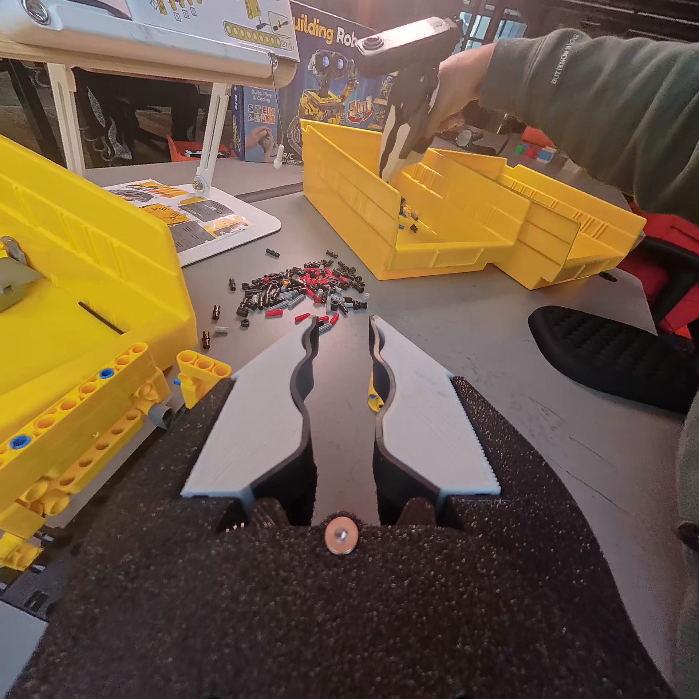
- Depth reading at the spot at (655,58)? (in centimeters)
- approx. 28.5 centimeters
- The spot at (410,186) is it farther from camera than the spot at (135,56)?
- yes
- In this picture, how far from the camera is the spot at (312,349)? (in centimeters)
- approx. 12.0 centimeters
- how much further back is the spot at (606,349) compared to the spot at (188,312)
(in centimeters)
- approx. 13.8 centimeters
